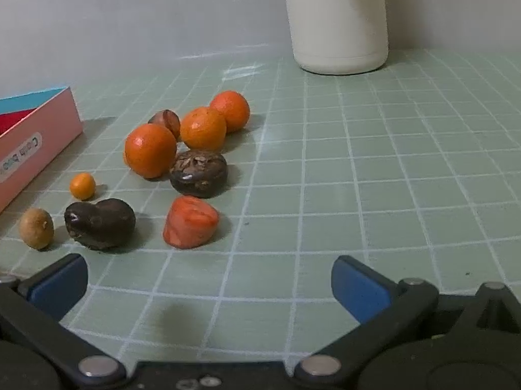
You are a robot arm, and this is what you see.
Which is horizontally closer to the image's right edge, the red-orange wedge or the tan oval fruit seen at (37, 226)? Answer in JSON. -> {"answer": "the red-orange wedge"}
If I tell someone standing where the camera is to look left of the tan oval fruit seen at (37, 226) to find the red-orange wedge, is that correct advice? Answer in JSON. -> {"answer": "no"}
